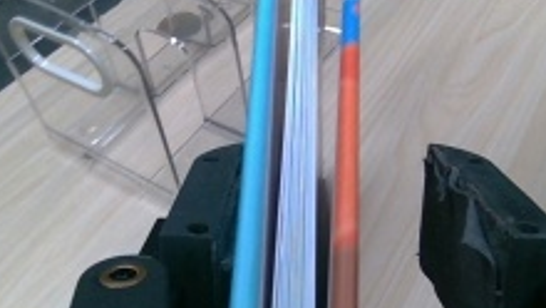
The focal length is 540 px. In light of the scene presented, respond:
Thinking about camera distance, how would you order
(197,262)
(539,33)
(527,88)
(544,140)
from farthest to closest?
1. (539,33)
2. (527,88)
3. (544,140)
4. (197,262)

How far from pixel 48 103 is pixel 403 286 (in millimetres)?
298

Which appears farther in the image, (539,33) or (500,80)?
(539,33)

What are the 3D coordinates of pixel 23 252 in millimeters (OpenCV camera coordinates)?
(-169, 67, 370)

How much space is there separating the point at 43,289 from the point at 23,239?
4.6 cm

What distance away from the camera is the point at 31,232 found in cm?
38.1

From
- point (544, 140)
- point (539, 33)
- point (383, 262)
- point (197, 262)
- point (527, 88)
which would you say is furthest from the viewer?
point (539, 33)

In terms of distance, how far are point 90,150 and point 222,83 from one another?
0.114 metres

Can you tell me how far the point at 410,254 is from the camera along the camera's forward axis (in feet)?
1.130

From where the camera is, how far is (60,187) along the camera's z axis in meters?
0.407

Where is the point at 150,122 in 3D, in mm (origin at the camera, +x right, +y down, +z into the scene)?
(-100, -25, 443)

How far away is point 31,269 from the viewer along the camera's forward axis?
0.361 meters

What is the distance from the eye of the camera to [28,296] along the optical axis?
348 millimetres

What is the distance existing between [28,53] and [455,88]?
0.322m

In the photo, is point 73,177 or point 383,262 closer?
point 383,262

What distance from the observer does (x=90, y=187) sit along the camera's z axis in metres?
0.404

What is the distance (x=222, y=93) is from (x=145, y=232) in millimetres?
134

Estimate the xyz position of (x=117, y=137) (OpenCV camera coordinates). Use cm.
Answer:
(-12.4, -1.3, 43.5)

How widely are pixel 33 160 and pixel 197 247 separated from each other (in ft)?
1.290

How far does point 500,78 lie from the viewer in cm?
44.9

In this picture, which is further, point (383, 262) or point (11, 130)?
point (11, 130)

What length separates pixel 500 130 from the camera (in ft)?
1.344

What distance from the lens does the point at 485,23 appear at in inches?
19.72
